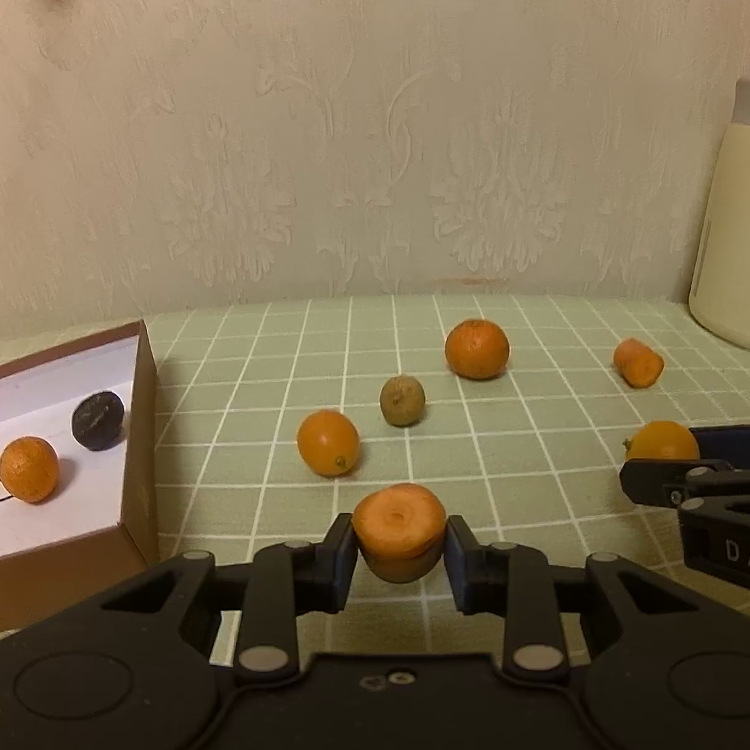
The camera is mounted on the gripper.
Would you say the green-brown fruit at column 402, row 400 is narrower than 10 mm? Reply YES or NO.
NO.
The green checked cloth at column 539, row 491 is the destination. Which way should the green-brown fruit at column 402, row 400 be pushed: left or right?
Right.
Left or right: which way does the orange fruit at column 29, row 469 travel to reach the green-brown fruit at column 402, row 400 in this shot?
Right.
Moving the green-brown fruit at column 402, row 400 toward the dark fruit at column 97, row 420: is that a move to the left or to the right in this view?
Left.
